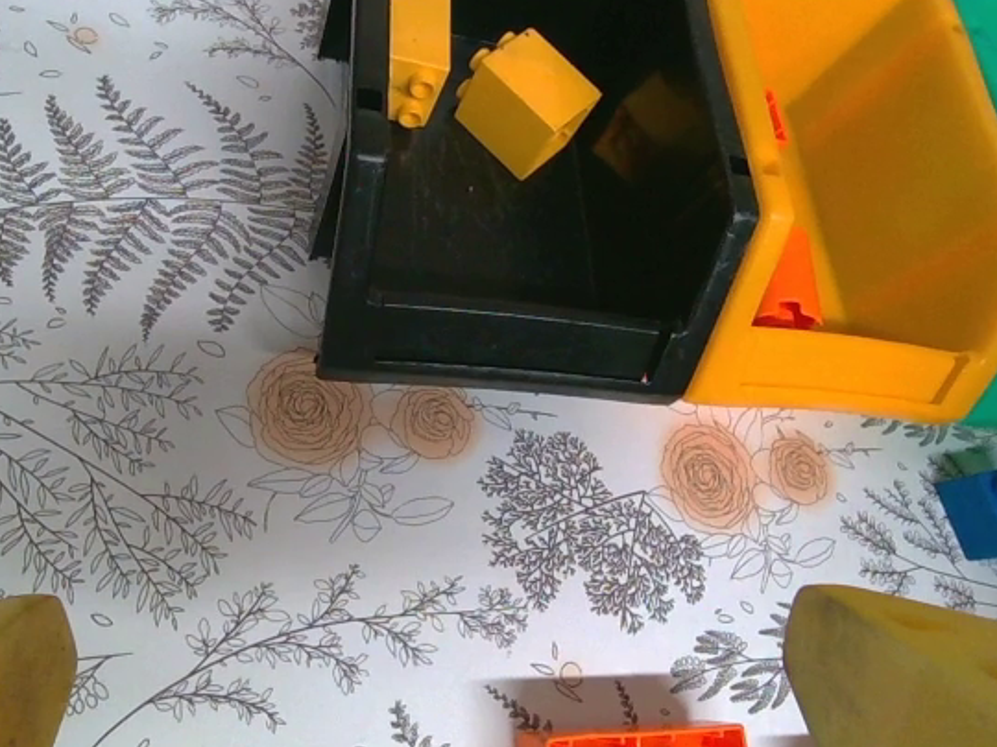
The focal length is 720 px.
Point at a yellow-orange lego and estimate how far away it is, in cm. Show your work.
Position in the image: (525, 102)
Edge pixels: (480, 142), (561, 57)
Span in pixels = √((561 − 480)² + (142 − 57)²) = 117 px
Physical span ≈ 4.3 cm
Distance = focal length × physical span ÷ span in pixels = 720 × 4.3 ÷ 117 = 26.5 cm
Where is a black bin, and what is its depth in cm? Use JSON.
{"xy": [578, 277], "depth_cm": 27.6}
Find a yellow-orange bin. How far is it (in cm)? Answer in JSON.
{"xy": [874, 137], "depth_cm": 30.1}
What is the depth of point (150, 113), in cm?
25.4
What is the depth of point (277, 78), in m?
0.275
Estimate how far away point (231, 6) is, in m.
0.282
